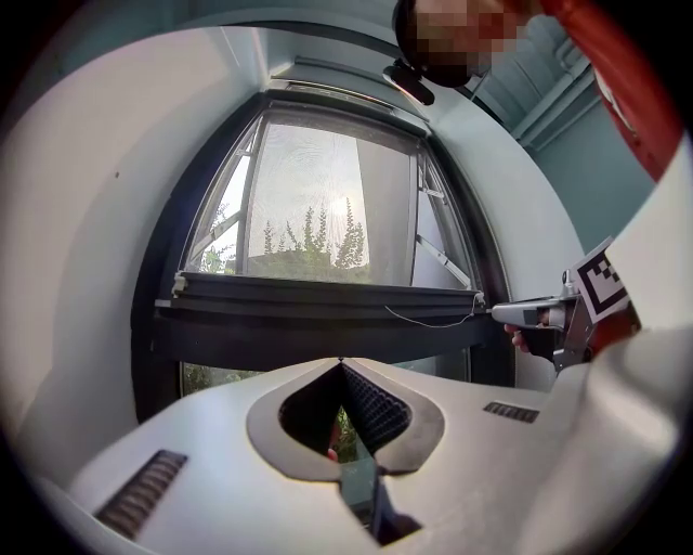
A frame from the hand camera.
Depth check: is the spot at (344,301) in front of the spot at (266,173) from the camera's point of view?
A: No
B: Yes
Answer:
B
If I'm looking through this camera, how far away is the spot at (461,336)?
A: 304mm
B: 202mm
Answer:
A
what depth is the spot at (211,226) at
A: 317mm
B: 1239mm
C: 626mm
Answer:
A
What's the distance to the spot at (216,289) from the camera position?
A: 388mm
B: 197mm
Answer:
B
